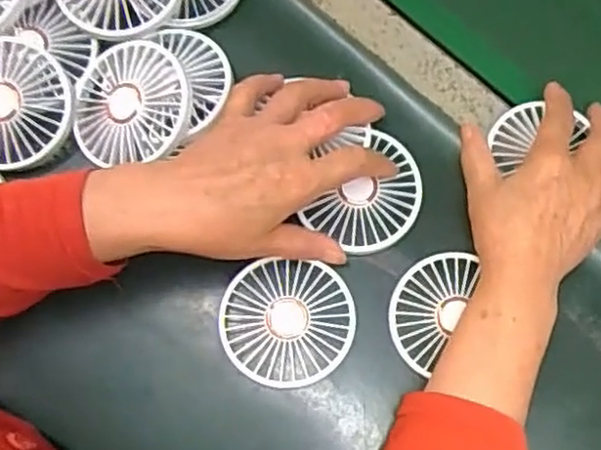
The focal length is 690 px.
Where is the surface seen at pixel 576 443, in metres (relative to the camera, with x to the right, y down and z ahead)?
(0.185, 0.147, 0.438)

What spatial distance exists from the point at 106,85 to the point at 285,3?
0.137 m

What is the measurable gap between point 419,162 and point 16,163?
271mm

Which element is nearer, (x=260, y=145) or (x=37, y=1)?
(x=260, y=145)

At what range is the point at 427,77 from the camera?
0.508 meters

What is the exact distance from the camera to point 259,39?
0.509m

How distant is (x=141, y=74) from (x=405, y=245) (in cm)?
21.0

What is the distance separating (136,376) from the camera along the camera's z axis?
46.8 centimetres

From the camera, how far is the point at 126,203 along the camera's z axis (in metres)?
0.396

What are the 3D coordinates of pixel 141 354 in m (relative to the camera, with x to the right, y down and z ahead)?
(-0.106, 0.088, 0.470)

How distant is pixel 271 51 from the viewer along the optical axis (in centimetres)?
50.7

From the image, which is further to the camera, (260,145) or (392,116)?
(392,116)

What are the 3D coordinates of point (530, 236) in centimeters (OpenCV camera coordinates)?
(14.2, 0.7, 41.6)

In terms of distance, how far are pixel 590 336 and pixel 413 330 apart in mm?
126

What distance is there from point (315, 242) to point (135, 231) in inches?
4.64

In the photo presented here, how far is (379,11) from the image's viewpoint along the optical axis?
1.721 feet

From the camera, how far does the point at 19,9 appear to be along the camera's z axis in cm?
49.3

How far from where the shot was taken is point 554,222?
0.424 meters

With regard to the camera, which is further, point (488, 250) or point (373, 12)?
point (373, 12)

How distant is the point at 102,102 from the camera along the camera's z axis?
0.480m

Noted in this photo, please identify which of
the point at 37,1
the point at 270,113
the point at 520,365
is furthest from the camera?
the point at 37,1

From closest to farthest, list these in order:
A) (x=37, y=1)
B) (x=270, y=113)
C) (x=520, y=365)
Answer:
(x=520, y=365) < (x=270, y=113) < (x=37, y=1)

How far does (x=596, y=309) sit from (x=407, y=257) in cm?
13.7
